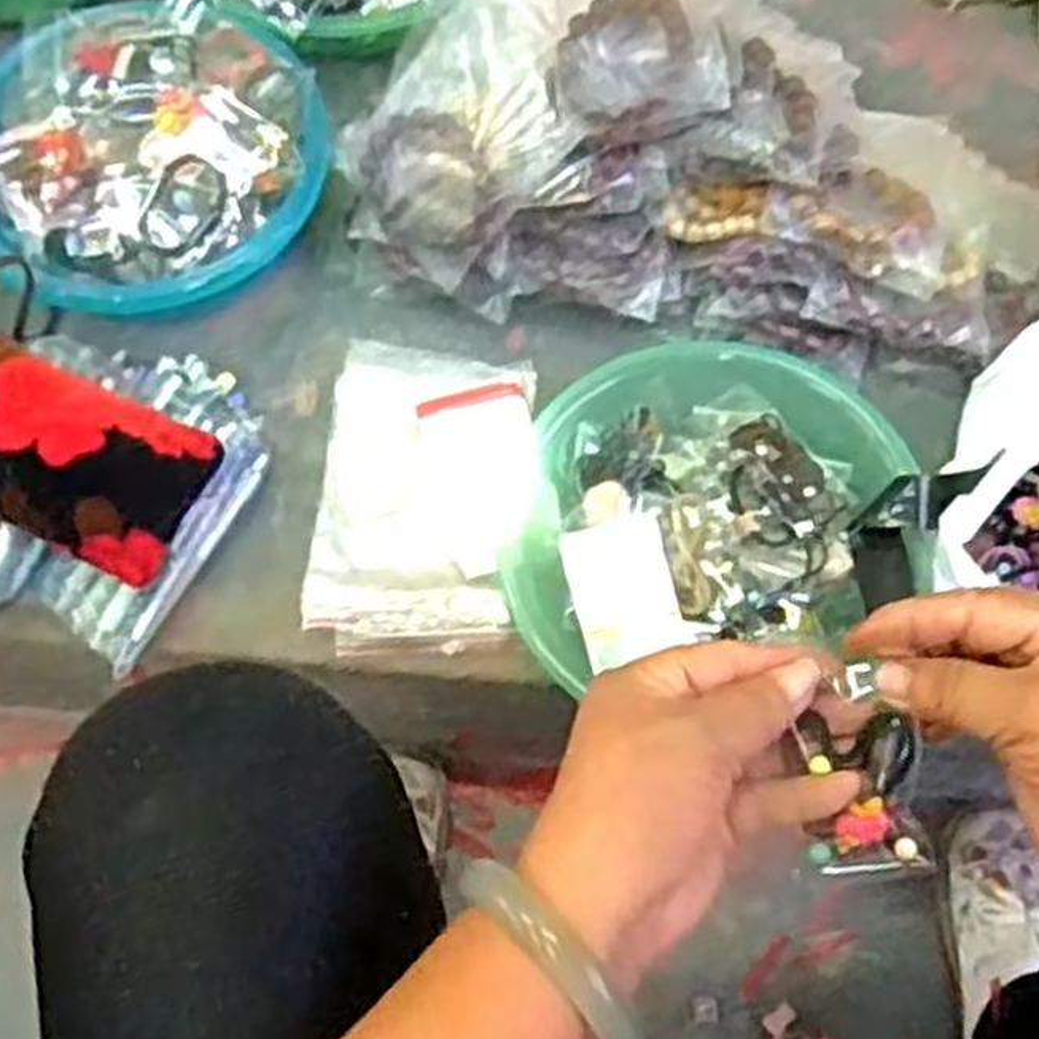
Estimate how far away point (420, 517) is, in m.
0.710
